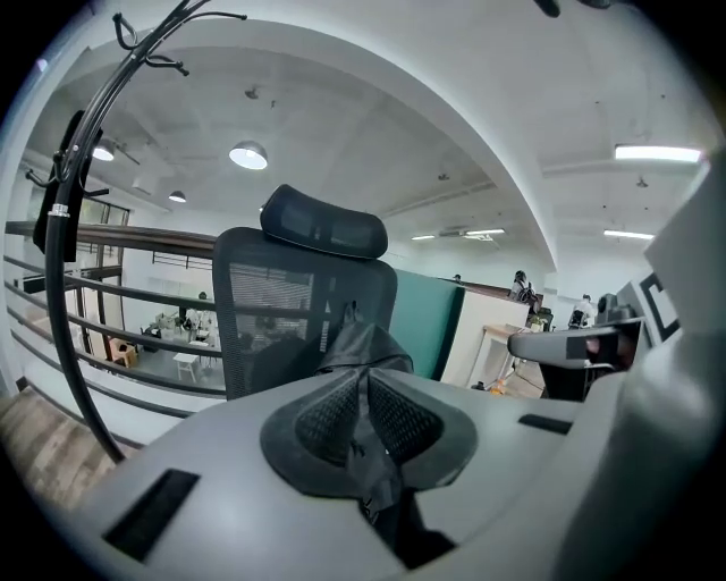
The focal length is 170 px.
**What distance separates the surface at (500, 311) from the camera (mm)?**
1116 mm.

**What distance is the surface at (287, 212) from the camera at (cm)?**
37.4 cm.

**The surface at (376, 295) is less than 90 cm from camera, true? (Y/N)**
Y.

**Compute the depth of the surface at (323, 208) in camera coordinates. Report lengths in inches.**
18.3 in.

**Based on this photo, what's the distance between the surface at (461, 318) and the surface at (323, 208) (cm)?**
89.8 cm.

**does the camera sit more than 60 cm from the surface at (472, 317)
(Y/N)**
Y.

